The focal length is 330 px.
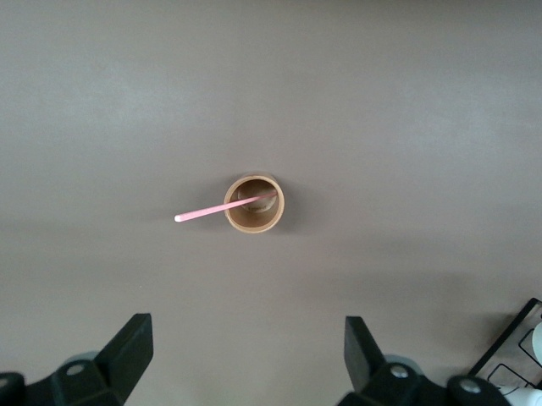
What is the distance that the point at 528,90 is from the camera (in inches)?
21.75

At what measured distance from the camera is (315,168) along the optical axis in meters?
0.567

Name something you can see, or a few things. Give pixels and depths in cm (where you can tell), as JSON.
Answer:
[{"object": "tan cup", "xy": [255, 205]}, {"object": "pink chopstick", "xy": [212, 210], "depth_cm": 41.2}]

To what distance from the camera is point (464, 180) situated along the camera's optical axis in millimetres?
574

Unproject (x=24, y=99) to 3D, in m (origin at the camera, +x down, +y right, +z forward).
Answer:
(-0.176, -0.416, 0.542)

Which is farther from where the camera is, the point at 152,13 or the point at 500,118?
the point at 500,118

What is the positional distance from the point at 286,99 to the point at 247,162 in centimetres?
12.5

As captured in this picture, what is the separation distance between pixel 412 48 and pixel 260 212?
1.226 feet

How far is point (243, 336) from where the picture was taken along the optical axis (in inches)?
24.06

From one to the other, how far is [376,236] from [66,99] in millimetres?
582

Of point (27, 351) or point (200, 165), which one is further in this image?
point (27, 351)

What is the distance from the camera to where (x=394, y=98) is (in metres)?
0.551

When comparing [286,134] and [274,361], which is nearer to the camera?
[286,134]

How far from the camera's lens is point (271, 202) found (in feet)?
1.872

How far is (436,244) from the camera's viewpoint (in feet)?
1.939

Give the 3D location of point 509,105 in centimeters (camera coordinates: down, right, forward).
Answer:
(-17.0, 40.5, 55.6)

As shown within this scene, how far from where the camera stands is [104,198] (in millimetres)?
569

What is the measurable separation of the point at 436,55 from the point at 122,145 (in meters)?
0.550
